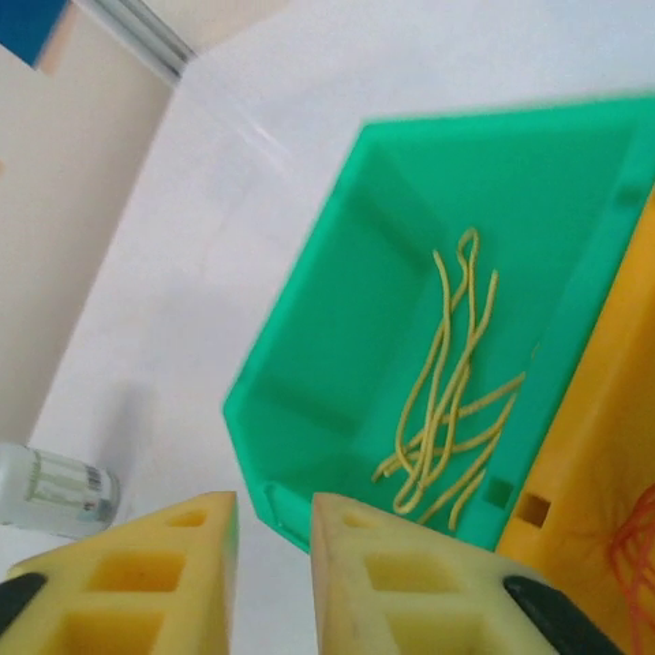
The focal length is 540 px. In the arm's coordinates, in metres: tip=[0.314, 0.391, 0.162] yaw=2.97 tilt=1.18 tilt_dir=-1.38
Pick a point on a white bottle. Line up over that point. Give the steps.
White bottle: pixel (4, 483)
Going straight down, the gripper lands at: (540, 597)
Gap right in the image: about -0.264 m
Gap up in the image: about 0.070 m
Image right, in the arm's axes = (cos(yaw), sin(yaw)) = (cos(2.97), sin(2.97)) = (-0.985, 0.171)
Image up, in the arm's axes = (-sin(yaw), cos(yaw)) = (-0.171, -0.985)
Move = gap right * image right + gap up * image up = -0.264 * (-0.985, 0.171) + 0.070 * (-0.171, -0.985) = (0.248, -0.114) m
Goal = tip + move = (0.314, 0.391) + (0.248, -0.114) = (0.562, 0.277) m
Distance to move = sqrt(0.248^2 + (-0.114)^2) = 0.273 m
Lined up before moving (within 0.02 m)? 0.273 >= 0.02, so no
